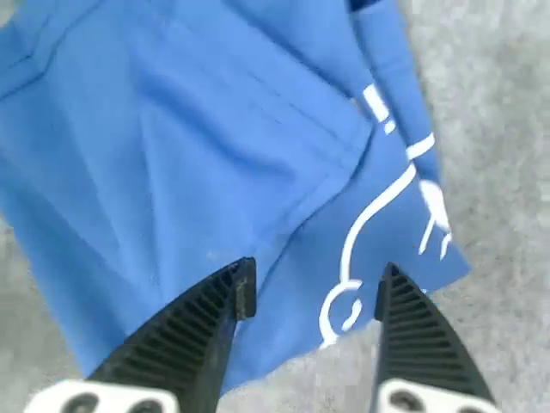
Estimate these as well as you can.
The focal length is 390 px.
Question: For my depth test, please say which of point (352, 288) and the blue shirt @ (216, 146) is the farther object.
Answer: point (352, 288)

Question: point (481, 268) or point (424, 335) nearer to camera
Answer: point (424, 335)

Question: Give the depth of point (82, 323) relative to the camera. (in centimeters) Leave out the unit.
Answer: 18.6

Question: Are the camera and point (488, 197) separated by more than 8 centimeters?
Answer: Yes

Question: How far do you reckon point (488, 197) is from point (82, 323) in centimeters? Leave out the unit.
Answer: 19.6

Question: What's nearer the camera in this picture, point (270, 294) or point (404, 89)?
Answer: point (404, 89)

